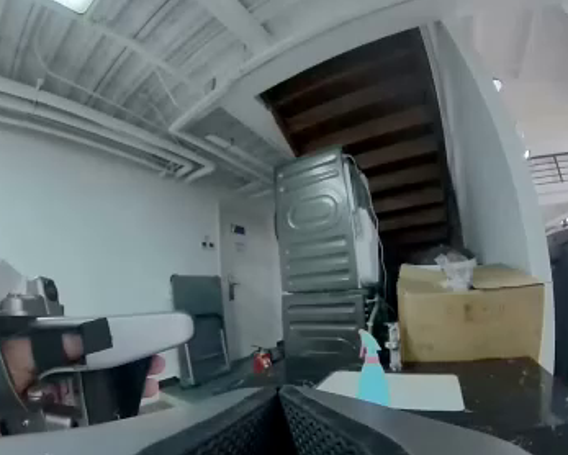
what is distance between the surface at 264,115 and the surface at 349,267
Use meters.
1.476 meters

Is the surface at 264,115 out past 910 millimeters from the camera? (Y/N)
Y

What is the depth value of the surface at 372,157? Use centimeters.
215.3 centimeters

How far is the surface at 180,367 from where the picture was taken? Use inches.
77.0 inches

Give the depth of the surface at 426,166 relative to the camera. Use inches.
83.0 inches

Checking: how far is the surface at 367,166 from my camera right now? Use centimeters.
217.3 centimeters

